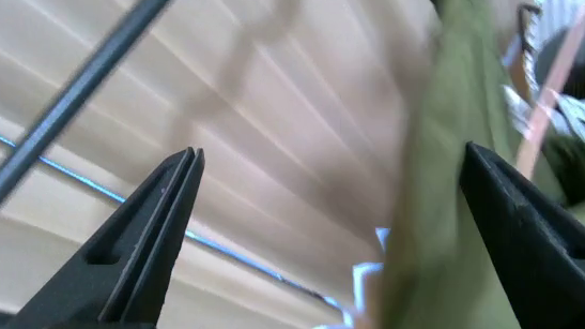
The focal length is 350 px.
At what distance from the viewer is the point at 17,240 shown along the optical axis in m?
0.51

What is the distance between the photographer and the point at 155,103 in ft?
1.86

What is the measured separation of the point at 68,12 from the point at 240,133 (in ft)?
1.05

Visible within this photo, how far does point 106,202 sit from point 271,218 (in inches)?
13.77

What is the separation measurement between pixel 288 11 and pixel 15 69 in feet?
1.41

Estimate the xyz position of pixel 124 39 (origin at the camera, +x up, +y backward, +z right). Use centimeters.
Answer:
(11.5, -32.7, -15.5)

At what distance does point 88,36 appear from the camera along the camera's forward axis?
18.89 inches

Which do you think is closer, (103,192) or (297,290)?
(103,192)

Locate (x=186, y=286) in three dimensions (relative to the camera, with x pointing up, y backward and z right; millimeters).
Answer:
(-257, -730, -223)

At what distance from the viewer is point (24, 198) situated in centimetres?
49.9

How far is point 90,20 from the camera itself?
18.70 inches

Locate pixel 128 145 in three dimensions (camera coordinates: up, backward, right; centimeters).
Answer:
(3.1, -56.6, -26.3)

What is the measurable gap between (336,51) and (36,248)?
25.68 inches

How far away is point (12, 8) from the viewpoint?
423 millimetres

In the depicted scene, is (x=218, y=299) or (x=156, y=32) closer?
(x=156, y=32)

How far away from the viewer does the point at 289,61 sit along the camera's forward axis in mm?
694

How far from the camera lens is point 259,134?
709mm

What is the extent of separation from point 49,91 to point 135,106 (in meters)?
0.11

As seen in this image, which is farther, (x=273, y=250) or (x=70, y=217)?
(x=273, y=250)

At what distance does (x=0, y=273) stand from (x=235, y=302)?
0.45 meters

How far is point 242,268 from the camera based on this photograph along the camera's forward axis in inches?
30.91
